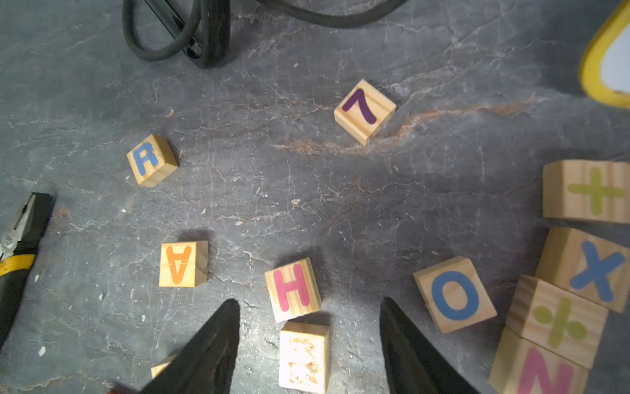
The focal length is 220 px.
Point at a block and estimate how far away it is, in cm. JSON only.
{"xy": [456, 297], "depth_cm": 12.2}
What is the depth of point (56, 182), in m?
0.220
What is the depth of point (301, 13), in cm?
18.0
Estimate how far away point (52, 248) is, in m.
0.208
